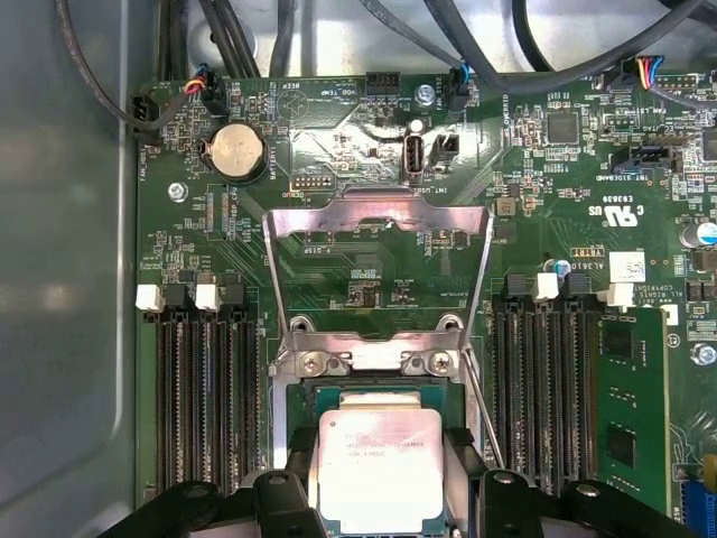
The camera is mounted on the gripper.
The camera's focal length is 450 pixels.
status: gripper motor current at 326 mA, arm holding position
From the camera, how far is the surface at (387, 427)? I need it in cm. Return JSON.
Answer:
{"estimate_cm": 15.4}
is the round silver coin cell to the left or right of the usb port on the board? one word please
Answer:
left
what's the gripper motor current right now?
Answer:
the gripper motor current is 326 mA.
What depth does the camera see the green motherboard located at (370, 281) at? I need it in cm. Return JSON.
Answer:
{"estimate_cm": 16.6}
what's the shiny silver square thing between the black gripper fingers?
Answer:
a cpu
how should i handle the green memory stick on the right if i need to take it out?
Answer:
release the clips, hold it by its edges
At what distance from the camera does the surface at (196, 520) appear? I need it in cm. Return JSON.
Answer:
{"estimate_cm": 9.4}
